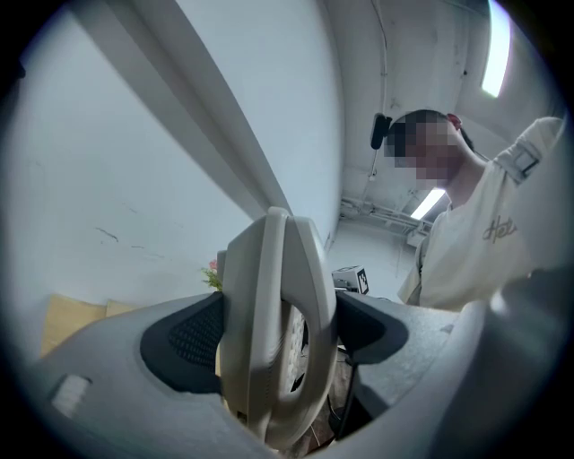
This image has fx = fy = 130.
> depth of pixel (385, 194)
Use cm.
Approximately 229.0 cm
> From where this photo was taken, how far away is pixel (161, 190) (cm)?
Approximately 34.0 cm
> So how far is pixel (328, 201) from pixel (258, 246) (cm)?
Approximately 174.4 cm
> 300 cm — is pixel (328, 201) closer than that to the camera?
Yes
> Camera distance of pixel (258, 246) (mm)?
Approximately 95 mm
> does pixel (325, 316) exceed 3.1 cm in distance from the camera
Yes
